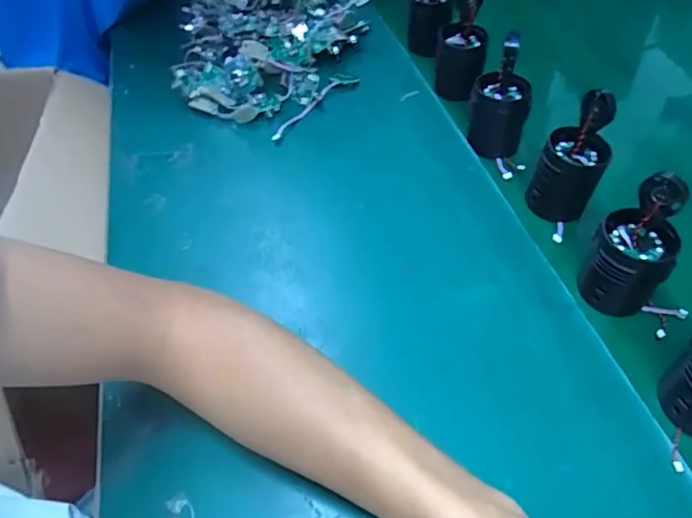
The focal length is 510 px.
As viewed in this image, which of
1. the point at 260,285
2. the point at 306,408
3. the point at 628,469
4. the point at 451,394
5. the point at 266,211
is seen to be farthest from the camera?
the point at 266,211

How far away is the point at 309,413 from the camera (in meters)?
0.277

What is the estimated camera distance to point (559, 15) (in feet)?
3.492

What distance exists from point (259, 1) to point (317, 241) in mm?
354

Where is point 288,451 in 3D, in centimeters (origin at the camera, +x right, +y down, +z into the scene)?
(-3.2, 10.7, 28.7)

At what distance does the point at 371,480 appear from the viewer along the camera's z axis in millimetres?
264

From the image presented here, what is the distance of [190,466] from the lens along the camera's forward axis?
1.067 feet

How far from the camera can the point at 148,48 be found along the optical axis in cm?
65.1

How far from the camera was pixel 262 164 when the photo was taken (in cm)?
50.6

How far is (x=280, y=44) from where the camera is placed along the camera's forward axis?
1.855 feet

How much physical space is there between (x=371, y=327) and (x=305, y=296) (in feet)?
0.188

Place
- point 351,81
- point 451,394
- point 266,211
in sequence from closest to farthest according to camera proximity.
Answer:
point 451,394
point 266,211
point 351,81

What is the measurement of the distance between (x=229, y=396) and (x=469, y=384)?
175mm

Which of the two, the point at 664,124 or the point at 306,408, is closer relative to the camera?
the point at 306,408

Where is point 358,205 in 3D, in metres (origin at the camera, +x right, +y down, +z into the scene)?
(0.012, -0.050, 0.471)

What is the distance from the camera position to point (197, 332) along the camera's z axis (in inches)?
11.67

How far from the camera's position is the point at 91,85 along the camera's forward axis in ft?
2.131

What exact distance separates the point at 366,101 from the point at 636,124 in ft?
2.474

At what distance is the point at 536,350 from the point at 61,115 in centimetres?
64.4

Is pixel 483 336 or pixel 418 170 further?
pixel 418 170

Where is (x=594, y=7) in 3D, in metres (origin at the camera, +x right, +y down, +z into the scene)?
(0.512, -0.519, 1.015)

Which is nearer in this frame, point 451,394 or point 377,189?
point 451,394

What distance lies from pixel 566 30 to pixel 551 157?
80.6 cm
